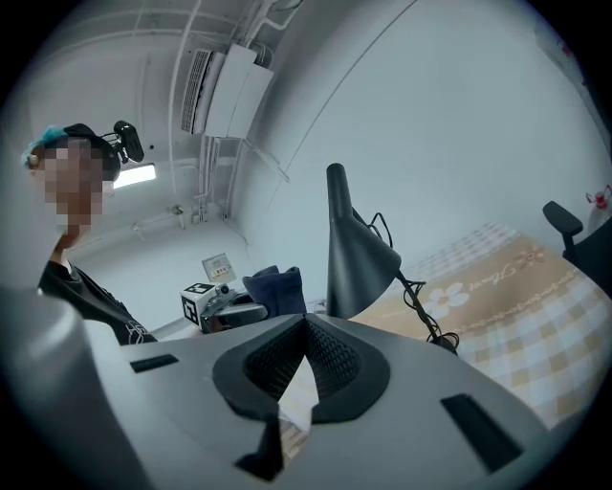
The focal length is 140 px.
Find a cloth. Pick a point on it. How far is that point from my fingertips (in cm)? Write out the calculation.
Where the fingertips would meet: at (296, 311), depth ≈ 10.7 cm
Cloth: at (271, 288), depth ≈ 21.4 cm
Ahead = object depth − fingertip depth = 21.4 − 10.7 = 10.7 cm
Right of the fingertips ≈ -4.6 cm
Down from the fingertips ≈ 1.7 cm
Distance = √(ahead² + right² + down²) = √(10.7² + (-4.6)² + 1.7²) = 11.8 cm
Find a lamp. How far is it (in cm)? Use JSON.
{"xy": [361, 266], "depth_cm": 18.3}
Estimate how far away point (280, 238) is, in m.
1.965
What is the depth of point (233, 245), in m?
2.780
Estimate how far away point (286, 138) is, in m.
1.368
